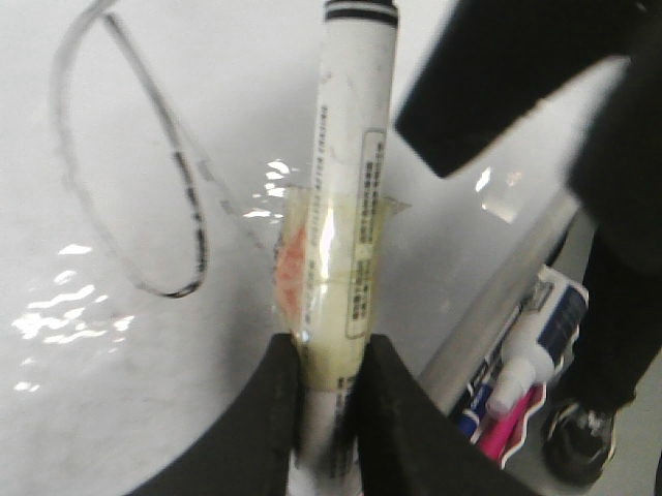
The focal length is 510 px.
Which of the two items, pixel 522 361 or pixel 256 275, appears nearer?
pixel 256 275

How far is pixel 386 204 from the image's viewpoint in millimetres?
112

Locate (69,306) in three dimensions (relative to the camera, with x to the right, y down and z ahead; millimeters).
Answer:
(-70, 21, 138)

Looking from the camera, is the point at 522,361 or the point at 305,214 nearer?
the point at 305,214

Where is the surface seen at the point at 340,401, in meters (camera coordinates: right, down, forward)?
(0.002, 0.038, 0.111)

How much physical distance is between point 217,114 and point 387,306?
0.341 feet

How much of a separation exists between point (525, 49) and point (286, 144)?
0.095m

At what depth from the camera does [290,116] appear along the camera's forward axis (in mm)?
199

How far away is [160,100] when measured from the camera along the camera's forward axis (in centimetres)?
16.5

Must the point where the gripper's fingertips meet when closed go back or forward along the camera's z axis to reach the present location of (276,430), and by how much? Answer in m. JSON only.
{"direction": "back", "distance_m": 0.041}

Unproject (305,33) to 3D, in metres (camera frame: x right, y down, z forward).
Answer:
(-0.011, -0.080, 0.212)

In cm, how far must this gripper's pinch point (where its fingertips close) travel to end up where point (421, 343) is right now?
11.8

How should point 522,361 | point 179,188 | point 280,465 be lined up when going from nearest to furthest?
point 280,465 → point 179,188 → point 522,361

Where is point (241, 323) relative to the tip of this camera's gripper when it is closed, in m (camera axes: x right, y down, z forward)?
(-0.030, -0.001, 0.054)

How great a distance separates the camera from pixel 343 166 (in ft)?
0.333

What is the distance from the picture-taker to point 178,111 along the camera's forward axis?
168mm

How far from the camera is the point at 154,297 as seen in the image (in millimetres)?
153

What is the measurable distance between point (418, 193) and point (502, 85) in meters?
0.116

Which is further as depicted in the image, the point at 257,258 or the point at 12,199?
the point at 257,258

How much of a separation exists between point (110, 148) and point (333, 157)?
84 mm

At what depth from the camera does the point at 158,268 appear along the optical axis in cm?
15.5

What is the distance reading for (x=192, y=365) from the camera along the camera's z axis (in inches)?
6.20

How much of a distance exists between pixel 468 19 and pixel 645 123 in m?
0.061

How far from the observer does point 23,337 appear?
0.130 meters

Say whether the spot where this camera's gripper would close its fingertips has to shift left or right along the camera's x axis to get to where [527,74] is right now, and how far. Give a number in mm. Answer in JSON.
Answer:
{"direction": "right", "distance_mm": 50}

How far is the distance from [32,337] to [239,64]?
0.369ft

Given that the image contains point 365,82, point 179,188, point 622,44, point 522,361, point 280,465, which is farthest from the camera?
point 522,361
